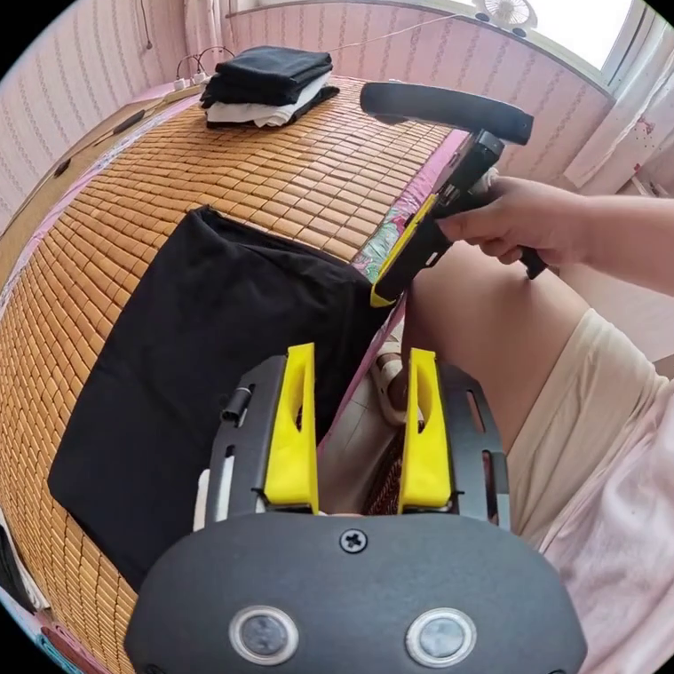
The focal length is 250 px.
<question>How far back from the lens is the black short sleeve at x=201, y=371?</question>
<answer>I'd estimate 235 mm.</answer>
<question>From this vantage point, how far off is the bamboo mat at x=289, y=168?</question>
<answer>352 mm or so.</answer>
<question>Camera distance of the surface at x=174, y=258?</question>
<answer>Close to 282 mm.</answer>
